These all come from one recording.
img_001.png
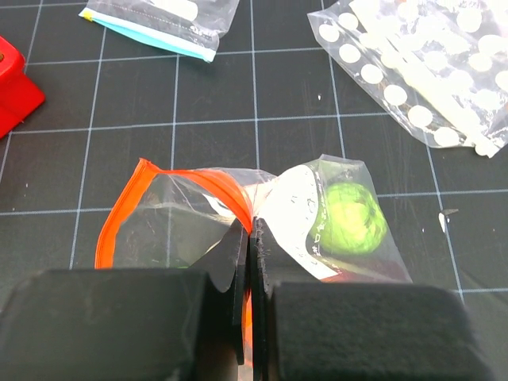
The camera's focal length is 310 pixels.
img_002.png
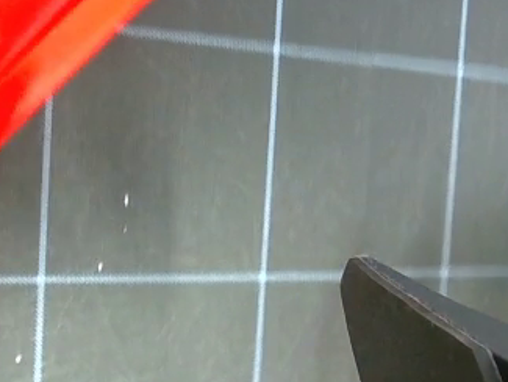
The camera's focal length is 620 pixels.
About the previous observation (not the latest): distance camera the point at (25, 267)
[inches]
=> 13.5 inches
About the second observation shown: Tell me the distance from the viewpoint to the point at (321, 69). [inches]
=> 11.9 inches
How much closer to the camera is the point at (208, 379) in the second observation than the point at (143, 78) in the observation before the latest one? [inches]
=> 5.2 inches
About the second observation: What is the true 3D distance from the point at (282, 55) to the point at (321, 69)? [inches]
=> 0.9 inches
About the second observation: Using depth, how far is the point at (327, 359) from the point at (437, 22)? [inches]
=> 7.1 inches
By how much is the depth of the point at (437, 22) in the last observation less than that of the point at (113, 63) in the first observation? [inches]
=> 3.8 inches
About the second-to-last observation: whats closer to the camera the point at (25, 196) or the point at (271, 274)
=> the point at (271, 274)
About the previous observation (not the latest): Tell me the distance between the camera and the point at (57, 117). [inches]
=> 15.8 inches
